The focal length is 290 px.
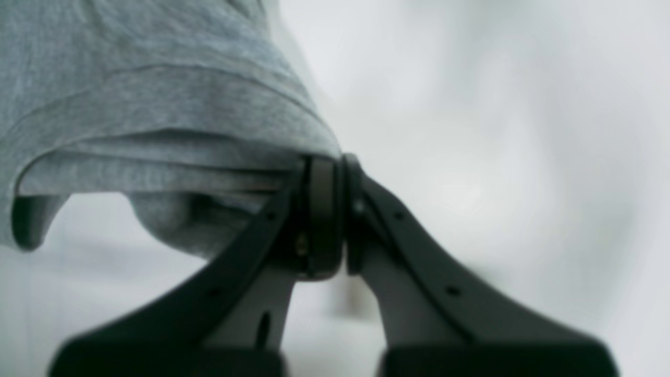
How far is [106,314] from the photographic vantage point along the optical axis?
0.155 meters

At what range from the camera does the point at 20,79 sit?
12.5 centimetres

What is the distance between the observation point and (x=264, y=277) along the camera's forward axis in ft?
0.220

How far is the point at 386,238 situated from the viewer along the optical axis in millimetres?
77

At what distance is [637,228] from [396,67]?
0.394 feet

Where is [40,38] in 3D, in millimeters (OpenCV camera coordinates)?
(-129, -66, 123)

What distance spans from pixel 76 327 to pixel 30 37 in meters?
0.148

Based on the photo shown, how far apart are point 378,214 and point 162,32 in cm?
11.9

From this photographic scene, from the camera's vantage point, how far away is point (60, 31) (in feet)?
0.399

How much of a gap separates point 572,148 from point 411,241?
9.4 centimetres

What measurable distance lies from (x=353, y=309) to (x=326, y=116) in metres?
0.090

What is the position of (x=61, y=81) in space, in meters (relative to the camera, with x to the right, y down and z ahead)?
(-0.120, -0.047, 0.124)

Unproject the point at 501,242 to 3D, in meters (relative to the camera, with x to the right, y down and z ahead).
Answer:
(0.072, 0.023, 0.124)

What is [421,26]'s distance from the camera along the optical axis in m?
0.119

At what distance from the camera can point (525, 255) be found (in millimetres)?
124

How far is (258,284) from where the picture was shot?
0.064m

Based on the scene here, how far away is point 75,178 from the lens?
0.123 metres

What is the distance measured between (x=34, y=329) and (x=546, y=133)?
285mm
